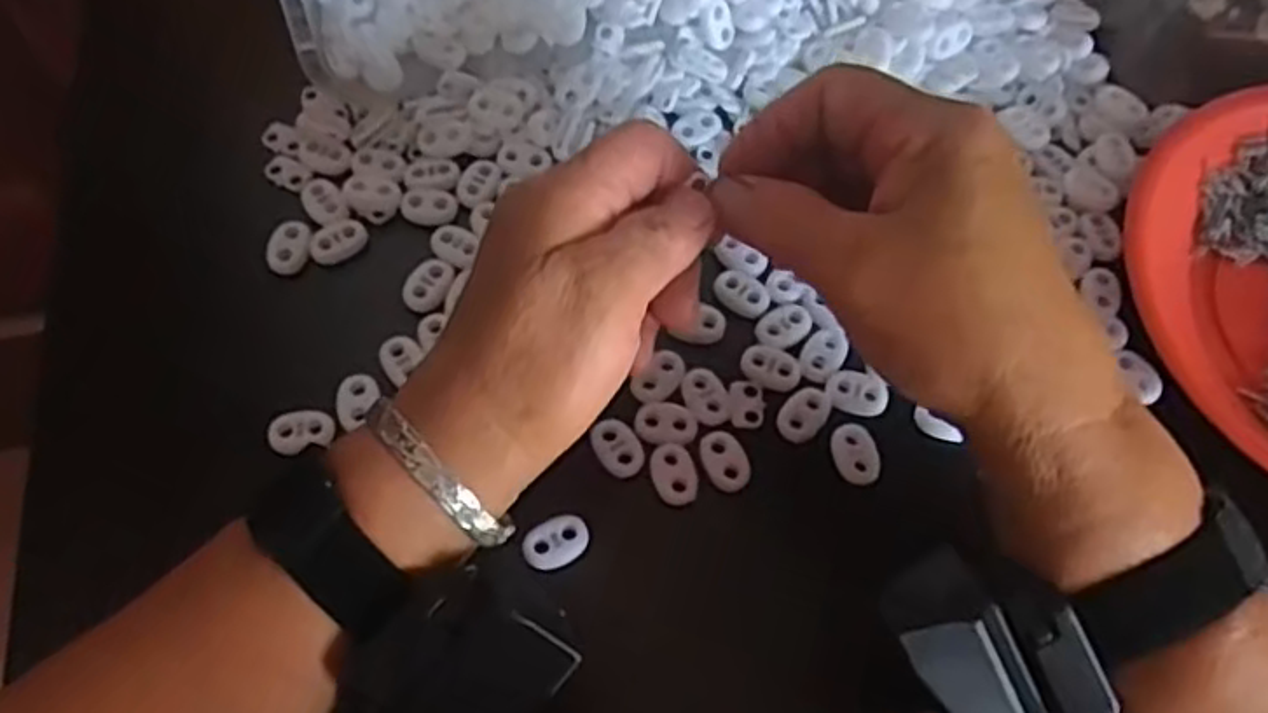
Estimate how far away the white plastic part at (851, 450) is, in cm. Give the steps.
Edge pixels: (854, 422), (854, 485)
True size ≈ 2.2 cm
Size in the image = 485 - 422 = 63 px
Focal length ≈ 980 px
Depth = focal length * true size / size in the image = 980 * 2.2 / 63 = 34.2 cm
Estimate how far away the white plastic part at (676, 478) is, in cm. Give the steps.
Edge pixels: (674, 443), (674, 506)
True size ≈ 2.2 cm
Size in the image = 506 - 443 = 63 px
Depth = focal length * true size / size in the image = 980 * 2.2 / 63 = 34.2 cm
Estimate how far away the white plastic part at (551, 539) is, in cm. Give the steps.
Edge pixels: (524, 559), (587, 526)
True size ≈ 2.4 cm
Size in the image = sqrt((587 - 524)^2 + (559 - 526)^2) = 71 px
Depth = focal length * true size / size in the image = 980 * 2.4 / 71 = 33.1 cm
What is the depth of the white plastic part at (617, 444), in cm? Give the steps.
Edge pixels: (598, 422), (636, 474)
True size ≈ 2.3 cm
Size in the image = sqrt((636 - 598)^2 + (474 - 422)^2) = 64 px
Depth = focal length * true size / size in the image = 980 * 2.3 / 64 = 35.2 cm
